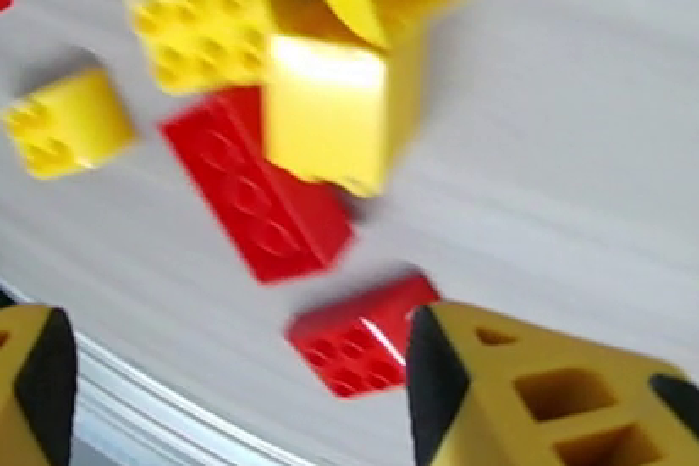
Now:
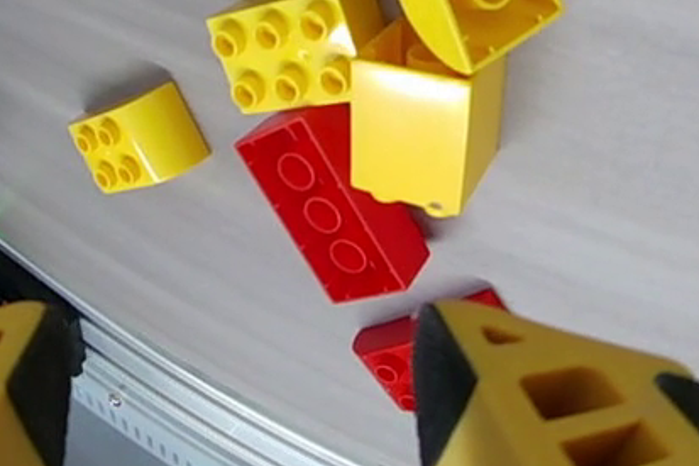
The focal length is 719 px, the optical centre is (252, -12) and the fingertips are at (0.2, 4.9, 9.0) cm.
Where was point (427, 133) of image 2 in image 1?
[345, 109]
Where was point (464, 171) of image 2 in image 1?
[384, 149]
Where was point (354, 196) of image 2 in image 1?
[277, 176]
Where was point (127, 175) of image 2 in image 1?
[58, 160]
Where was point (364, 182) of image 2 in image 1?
[286, 160]
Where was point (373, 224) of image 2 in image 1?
[296, 205]
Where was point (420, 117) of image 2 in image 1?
[337, 93]
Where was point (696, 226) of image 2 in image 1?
[626, 205]
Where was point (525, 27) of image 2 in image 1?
[439, 0]
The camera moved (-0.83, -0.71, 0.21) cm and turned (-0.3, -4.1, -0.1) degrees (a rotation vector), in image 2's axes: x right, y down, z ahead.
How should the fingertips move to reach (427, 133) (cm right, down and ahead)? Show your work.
Same point in image 1: (345, 109)
Lens distortion: too large to triangulate
Estimated depth ≈ 16.6 cm
Right of the camera ≈ 4.2 cm
Down from the camera ≈ 3.5 cm
From the fingertips = (right, down, depth) - fingertips = (4.2, 3.5, 16.6) - (0.2, 4.9, 9.0) = (4.0, -1.4, 7.6) cm
Between the fingers? no
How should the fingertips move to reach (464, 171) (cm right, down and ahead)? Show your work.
Same point in image 1: (384, 149)
Lens distortion: too large to triangulate
Estimated depth ≈ 16.4 cm
Right of the camera ≈ 5.1 cm
Down from the camera ≈ 4.4 cm
From the fingertips = (right, down, depth) - fingertips = (5.1, 4.4, 16.4) - (0.2, 4.9, 9.0) = (4.9, -0.5, 7.4) cm
Between the fingers? no
